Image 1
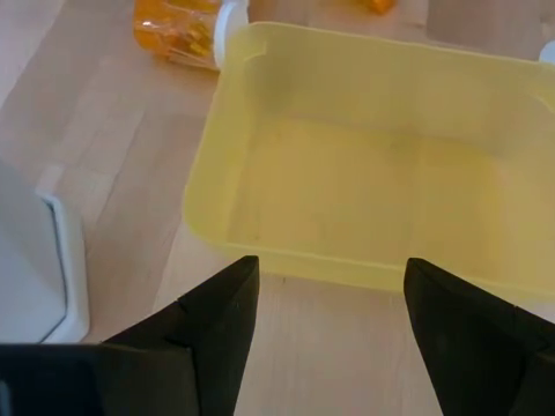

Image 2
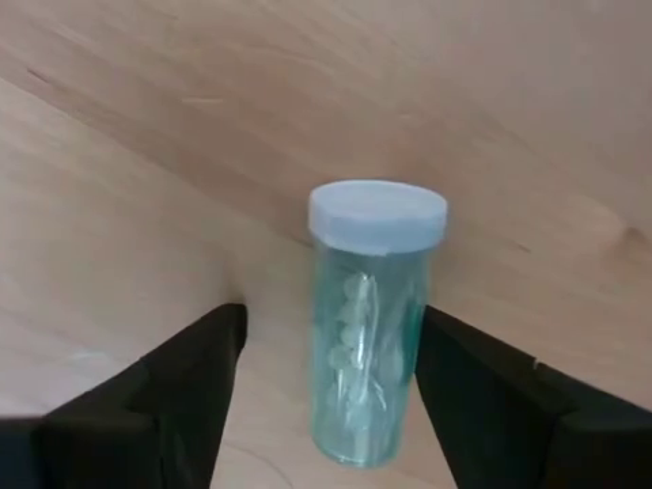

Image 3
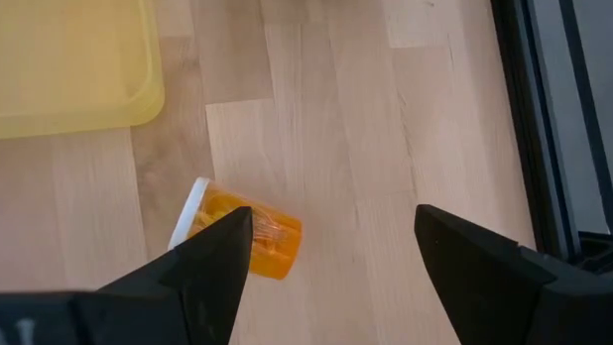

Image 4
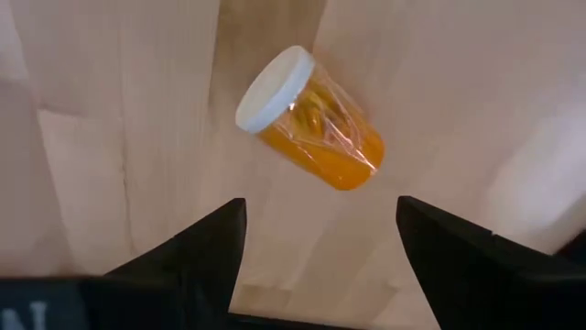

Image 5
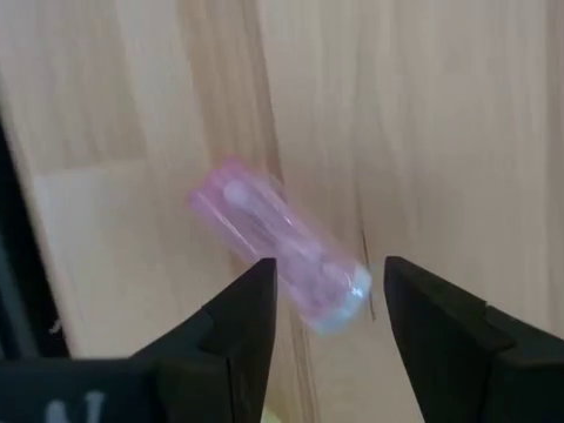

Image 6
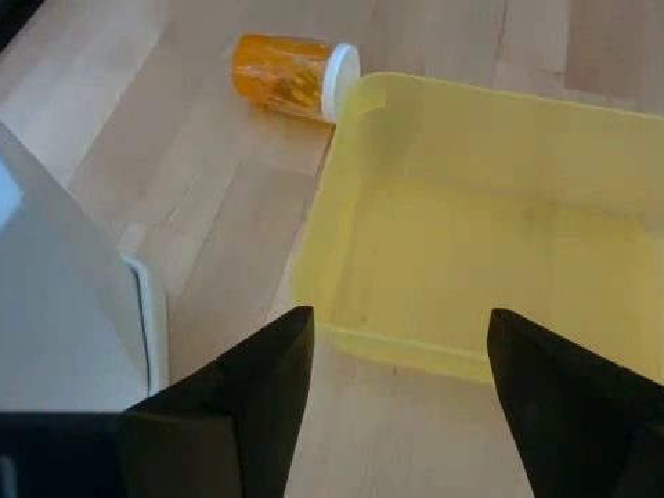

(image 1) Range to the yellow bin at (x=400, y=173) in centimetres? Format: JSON {"result_cm": 24.2}
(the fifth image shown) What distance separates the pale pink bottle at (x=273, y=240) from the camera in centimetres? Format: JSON {"result_cm": 13.0}
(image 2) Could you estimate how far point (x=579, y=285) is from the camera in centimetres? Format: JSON {"result_cm": 12.2}
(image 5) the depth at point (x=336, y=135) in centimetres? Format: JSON {"result_cm": 12.9}
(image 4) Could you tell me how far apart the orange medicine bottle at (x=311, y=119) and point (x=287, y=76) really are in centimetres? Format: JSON {"result_cm": 2.3}
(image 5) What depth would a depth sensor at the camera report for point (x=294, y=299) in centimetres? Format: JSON {"result_cm": 13.7}
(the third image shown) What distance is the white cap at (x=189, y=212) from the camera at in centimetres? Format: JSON {"result_cm": 16.2}
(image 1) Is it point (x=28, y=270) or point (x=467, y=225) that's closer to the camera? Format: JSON {"result": "point (x=28, y=270)"}
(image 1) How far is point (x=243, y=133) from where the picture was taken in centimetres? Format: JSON {"result_cm": 24.3}
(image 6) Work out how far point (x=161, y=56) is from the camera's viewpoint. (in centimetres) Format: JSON {"result_cm": 32.1}
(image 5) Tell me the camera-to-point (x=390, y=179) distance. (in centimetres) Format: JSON {"result_cm": 13.1}
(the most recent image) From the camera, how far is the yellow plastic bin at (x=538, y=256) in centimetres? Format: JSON {"result_cm": 23.8}
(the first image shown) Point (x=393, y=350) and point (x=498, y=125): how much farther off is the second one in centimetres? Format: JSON {"result_cm": 3.1}
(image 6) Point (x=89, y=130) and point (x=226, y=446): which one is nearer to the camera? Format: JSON {"result": "point (x=226, y=446)"}
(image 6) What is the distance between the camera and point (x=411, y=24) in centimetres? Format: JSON {"result_cm": 32.5}
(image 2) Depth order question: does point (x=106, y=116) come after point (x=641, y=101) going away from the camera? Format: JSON {"result": false}
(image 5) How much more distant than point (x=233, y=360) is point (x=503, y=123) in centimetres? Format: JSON {"result_cm": 5.8}
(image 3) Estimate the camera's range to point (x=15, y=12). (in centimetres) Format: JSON {"result_cm": 19.0}
